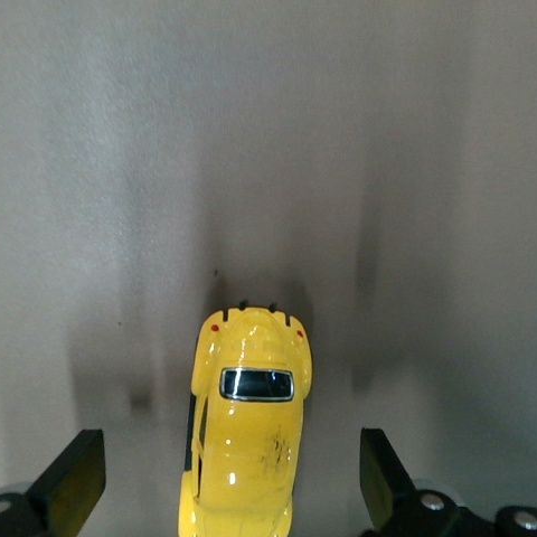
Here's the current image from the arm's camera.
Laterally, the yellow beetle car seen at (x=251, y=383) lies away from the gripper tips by 0.3 in to the right.
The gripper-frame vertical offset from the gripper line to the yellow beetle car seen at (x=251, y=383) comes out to 1.0 in up.
